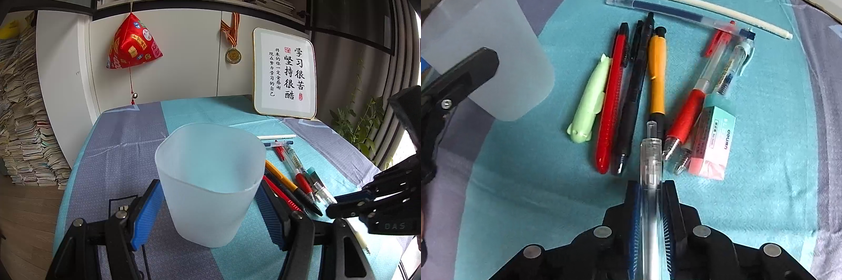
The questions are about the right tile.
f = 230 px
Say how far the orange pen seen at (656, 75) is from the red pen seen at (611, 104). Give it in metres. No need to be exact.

0.04 metres

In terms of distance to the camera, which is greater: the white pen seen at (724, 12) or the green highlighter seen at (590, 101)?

The white pen

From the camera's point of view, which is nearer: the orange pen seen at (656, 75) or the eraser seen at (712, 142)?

The eraser

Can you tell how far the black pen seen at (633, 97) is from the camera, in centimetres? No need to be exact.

15 centimetres

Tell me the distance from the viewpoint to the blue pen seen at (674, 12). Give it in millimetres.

183 millimetres

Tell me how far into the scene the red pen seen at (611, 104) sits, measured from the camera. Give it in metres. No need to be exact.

0.15 metres

